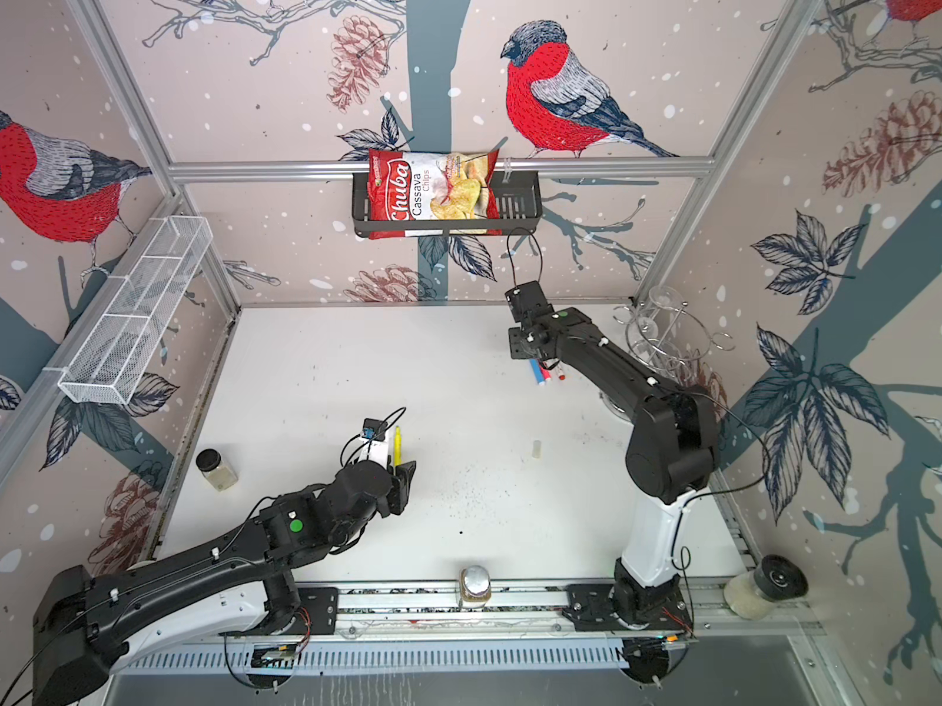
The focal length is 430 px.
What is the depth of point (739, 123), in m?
0.861
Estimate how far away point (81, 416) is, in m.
0.730
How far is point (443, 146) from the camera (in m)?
0.947
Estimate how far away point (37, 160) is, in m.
0.654
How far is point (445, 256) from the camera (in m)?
1.174
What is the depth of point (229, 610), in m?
0.585
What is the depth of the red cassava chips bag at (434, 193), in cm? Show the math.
Endpoints: (432, 151), (435, 235)
True size ≈ 16.5 cm
Size in pixels = √((435 - 432)² + (235 - 151)²) = 84 px
Distance = focal length · true size / size in pixels = 430 · 16.5 / 84 = 84.5 cm
